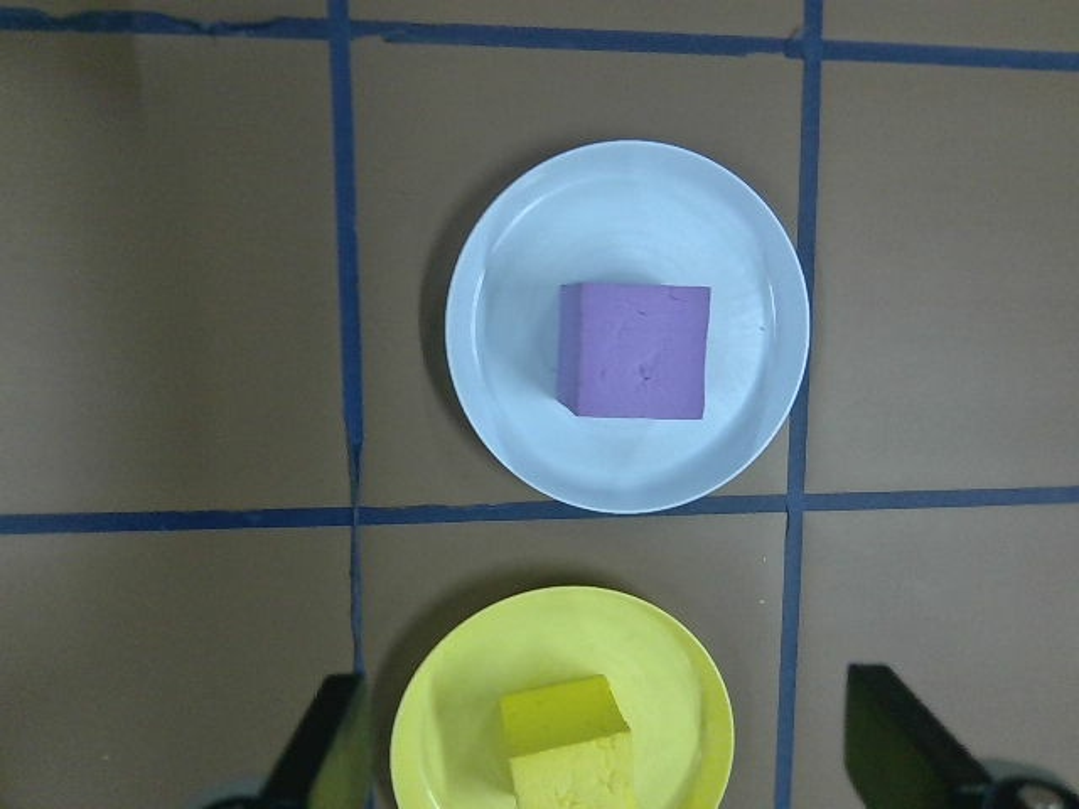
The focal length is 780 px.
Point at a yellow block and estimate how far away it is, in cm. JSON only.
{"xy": [563, 742], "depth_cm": 39.4}
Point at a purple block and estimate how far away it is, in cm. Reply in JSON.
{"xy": [633, 349], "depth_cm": 35.9}
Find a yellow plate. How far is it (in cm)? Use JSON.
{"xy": [439, 707], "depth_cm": 43.0}
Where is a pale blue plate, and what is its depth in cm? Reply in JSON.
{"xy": [506, 321], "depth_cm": 40.8}
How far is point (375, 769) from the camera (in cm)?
43.9
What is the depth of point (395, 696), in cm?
43.5
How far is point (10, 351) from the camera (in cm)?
39.2
